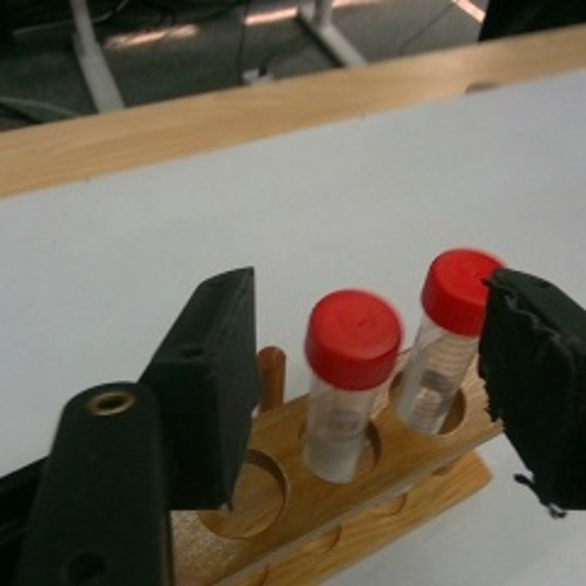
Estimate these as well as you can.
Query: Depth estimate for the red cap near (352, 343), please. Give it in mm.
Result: 111 mm.
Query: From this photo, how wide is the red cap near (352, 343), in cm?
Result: 2.0 cm.
